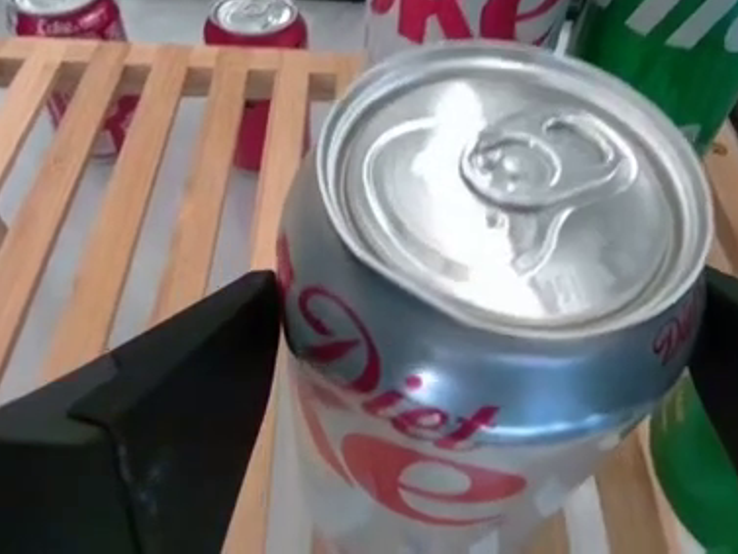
Input: Once the image is turned upside down by a half-turn rotation, is the red can at (255, 18) on the left or right of the silver-and-red can at (498, 230)?
Output: right
Input: If you faced the camera, which of your ears, right or left, would be nearer to the red can at (255, 18)?
Output: right
Input: With y pointing up, when moving the mouse from the red can at (255, 18) to the silver-and-red can at (498, 230), is the vertical offset positive or negative?
Output: negative
Input: In 'the red can at (255, 18) is ___ the camera than the silver-and-red can at (498, 230)', which phrase, closer to or farther from, would make the sentence wrong?
Output: closer to
Input: In image coordinates where y increases downward, which object has the bigger y value: the silver-and-red can at (498, 230) or the red can at (255, 18)?
Output: the silver-and-red can
